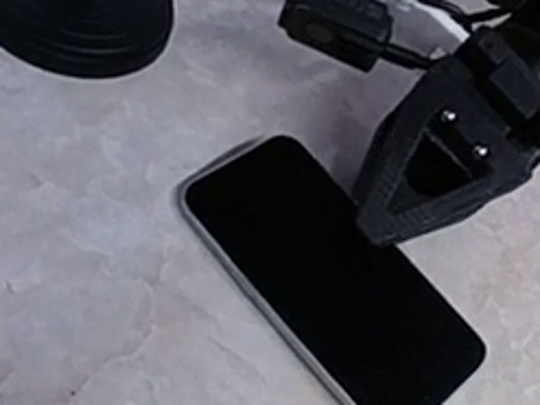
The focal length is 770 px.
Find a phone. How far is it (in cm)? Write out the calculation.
Location: (372, 327)
Opposite edges: (217, 162), (441, 403)
Span in pixels = sqrt((441 - 217)**2 + (403 - 162)**2) = 329 px
Real span ~ 15.0 cm
Depth = focal length * real span / span in pixels = 770 * 15.0 / 329 = 35.1 cm
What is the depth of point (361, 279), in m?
0.342
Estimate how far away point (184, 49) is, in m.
0.422
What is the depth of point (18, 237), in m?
0.299
